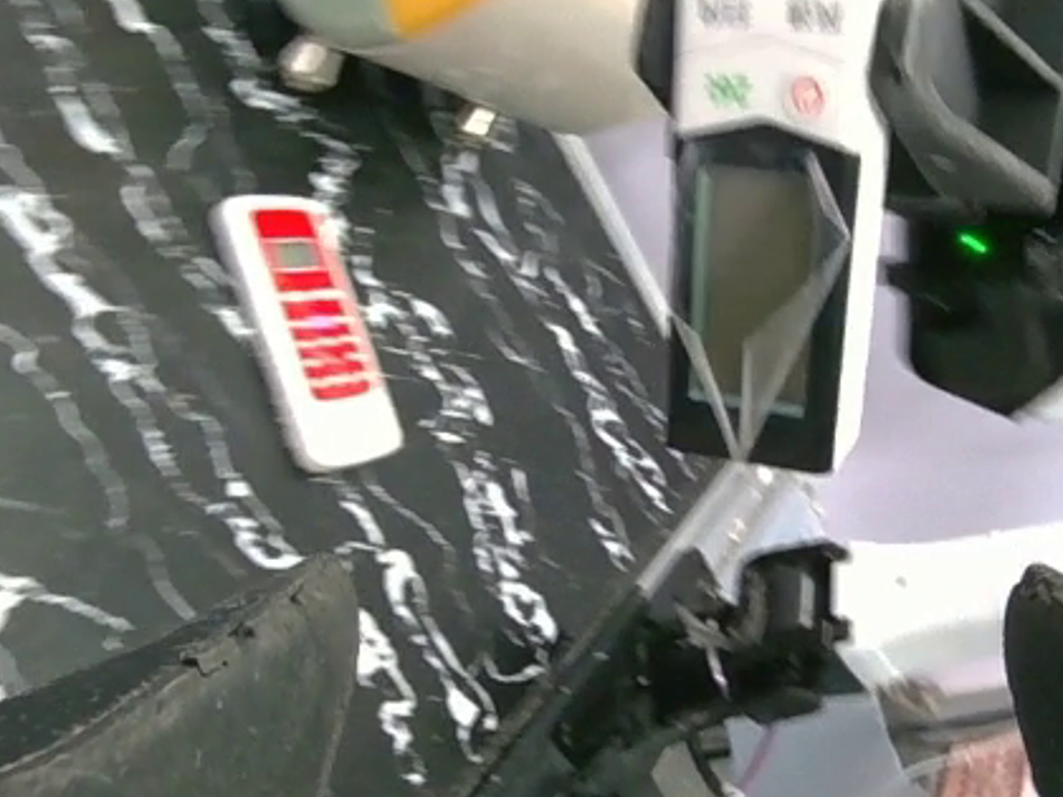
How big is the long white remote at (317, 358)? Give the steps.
True span ≈ 13.5 cm
Edge pixels: (263, 195), (353, 464)
Apparent span = √((353 − 263)² + (464 − 195)²) = 284 px
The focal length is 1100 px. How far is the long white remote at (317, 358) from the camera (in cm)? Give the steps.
Depth = focal length × true span ÷ apparent span = 1100 × 13.5 ÷ 284 = 52.3 cm
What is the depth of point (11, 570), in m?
0.388
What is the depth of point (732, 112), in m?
0.157
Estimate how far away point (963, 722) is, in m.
0.927
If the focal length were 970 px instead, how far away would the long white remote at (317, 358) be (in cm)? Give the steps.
Depth = focal length × true span ÷ apparent span = 970 × 13.5 ÷ 284 = 46.1 cm
